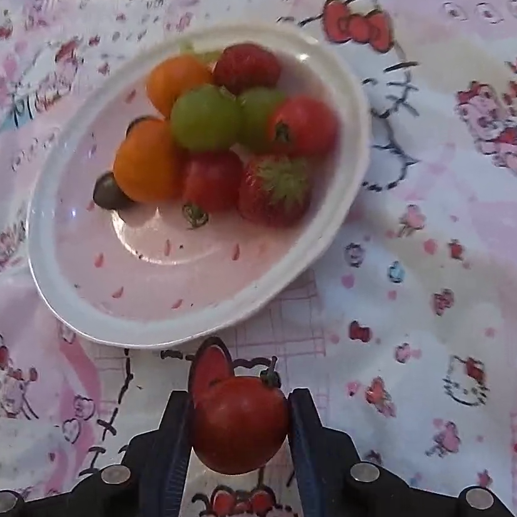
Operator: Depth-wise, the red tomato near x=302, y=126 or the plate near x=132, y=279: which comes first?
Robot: The red tomato is in front.
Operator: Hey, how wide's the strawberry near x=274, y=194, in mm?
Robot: The strawberry near x=274, y=194: about 28 millimetres.
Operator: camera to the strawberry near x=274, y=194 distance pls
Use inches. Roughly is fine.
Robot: Approximately 6 inches.
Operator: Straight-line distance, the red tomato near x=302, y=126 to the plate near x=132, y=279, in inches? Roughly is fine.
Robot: roughly 4 inches
